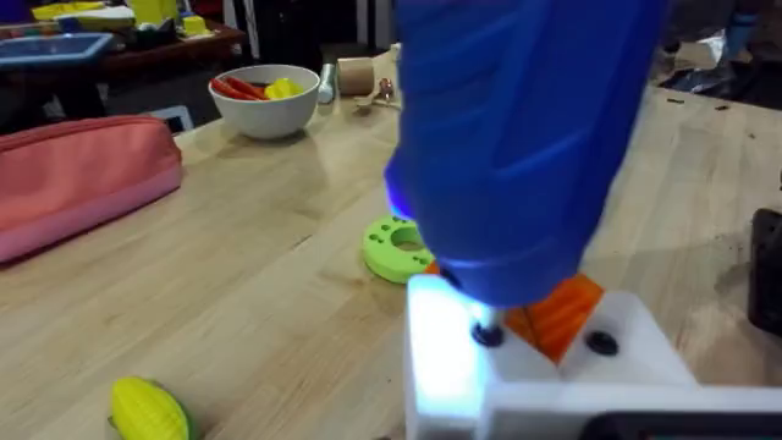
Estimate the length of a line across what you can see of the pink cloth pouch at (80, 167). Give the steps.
Physical span ≈ 11.3 cm
Endpoints: (69, 122), (95, 226)
Apparent span = √((95 - 69)² + (226 - 122)²) = 107 px
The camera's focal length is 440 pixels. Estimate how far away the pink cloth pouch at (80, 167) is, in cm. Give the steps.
Depth = focal length · physical span / apparent span = 440 · 11.3 / 107 = 46.5 cm
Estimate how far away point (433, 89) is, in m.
0.098
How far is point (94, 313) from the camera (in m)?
0.377
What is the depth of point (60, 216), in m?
0.442
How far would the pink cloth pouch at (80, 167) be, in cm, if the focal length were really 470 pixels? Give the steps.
Depth = focal length · physical span / apparent span = 470 · 11.3 / 107 = 49.6 cm
